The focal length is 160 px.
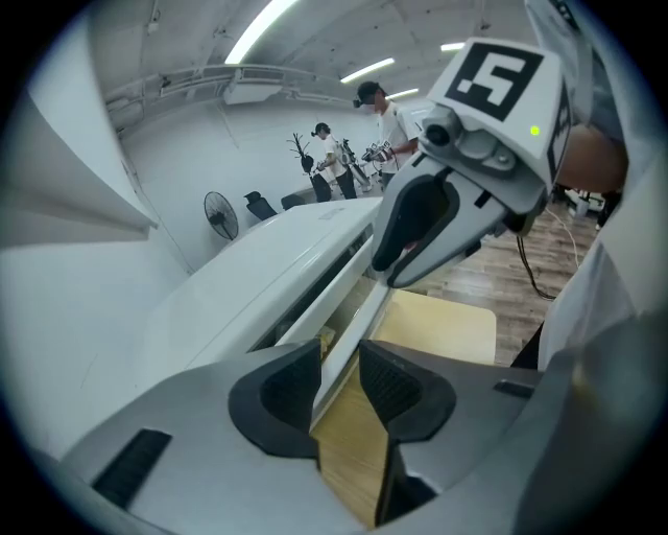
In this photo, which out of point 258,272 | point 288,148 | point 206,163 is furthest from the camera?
point 288,148

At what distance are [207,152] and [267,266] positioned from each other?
121.65 inches

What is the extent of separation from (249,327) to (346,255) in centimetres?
12.1

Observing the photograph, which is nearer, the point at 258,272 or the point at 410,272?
the point at 410,272

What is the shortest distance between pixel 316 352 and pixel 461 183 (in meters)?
0.145

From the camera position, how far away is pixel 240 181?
223.5 cm

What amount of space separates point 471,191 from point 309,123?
14.111 feet

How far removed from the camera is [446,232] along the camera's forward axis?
0.091 m

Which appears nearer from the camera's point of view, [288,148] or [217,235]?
[217,235]

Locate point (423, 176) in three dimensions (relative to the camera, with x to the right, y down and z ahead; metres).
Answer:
(0.069, -0.072, 0.107)

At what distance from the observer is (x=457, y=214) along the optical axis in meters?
0.086

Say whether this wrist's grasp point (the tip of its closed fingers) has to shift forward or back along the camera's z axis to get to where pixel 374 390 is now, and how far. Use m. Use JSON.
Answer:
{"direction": "back", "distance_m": 0.034}

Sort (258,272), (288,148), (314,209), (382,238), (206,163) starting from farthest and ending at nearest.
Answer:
1. (288,148)
2. (206,163)
3. (314,209)
4. (258,272)
5. (382,238)

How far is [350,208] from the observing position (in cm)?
24.4

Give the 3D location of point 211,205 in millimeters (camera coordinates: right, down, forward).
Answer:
(-1812, -871, 1850)

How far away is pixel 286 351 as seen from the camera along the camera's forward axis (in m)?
0.077

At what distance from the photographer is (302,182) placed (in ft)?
10.065

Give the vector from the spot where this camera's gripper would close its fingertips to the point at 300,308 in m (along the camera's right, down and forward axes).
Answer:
(-0.041, -0.014, 0.029)

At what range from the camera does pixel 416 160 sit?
11.3 centimetres

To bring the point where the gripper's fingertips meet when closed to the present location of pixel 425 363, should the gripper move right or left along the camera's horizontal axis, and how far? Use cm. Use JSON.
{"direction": "right", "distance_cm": 3.1}

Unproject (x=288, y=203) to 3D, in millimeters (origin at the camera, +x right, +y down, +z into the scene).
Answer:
(-852, -1103, 2623)

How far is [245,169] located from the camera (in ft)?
7.381

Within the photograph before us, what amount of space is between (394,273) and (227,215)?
2722 mm

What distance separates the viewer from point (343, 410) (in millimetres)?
236

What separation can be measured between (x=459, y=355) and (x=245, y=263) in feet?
1.359

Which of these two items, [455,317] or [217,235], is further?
[217,235]

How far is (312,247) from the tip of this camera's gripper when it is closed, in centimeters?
10.1
